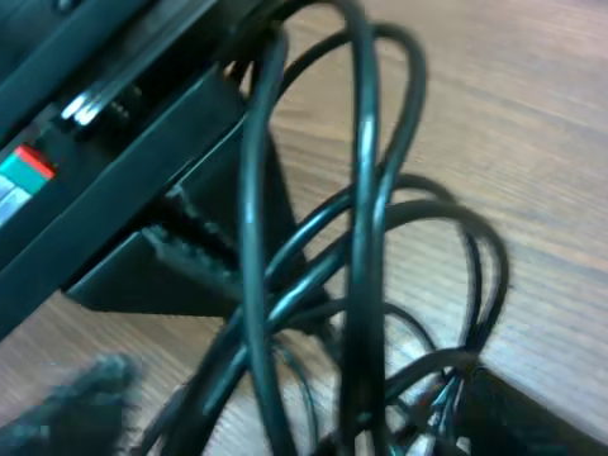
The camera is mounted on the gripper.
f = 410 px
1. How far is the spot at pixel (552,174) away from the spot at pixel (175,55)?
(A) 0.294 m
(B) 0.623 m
(A)
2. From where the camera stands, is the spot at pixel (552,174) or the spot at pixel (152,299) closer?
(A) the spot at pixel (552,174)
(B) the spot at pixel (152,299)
(B)
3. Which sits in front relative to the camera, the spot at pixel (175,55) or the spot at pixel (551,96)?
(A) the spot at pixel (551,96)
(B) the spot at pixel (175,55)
(B)
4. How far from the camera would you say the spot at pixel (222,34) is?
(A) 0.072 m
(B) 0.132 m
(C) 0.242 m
(A)
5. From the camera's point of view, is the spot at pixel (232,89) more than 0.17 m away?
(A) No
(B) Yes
(A)
